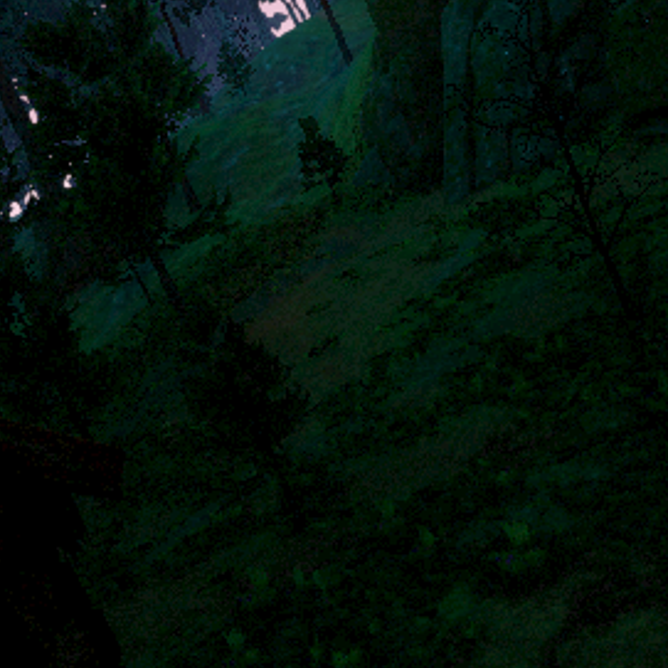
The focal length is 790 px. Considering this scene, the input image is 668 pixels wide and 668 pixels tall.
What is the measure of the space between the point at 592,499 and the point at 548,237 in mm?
10909

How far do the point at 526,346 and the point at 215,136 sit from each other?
4906 centimetres

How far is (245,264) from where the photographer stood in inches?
1195

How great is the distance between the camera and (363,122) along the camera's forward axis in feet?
113

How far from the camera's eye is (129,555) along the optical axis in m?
13.4

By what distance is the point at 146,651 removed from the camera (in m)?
9.61

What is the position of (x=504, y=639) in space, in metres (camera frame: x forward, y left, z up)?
(7.25, -1.45, -2.72)

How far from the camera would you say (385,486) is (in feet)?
39.1

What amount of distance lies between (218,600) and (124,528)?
561 cm

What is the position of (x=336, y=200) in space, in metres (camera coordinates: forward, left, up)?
(31.16, 0.13, 5.14)

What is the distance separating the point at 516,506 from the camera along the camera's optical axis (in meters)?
9.59

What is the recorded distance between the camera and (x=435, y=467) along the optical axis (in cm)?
1193

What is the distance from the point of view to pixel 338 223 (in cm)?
2972

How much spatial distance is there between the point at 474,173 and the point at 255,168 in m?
26.6

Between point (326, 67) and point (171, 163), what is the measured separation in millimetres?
53384

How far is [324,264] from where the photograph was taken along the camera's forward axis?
90.1 ft

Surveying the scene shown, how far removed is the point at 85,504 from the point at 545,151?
16126 mm

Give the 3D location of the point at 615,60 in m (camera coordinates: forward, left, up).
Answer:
(21.97, -7.04, 7.06)
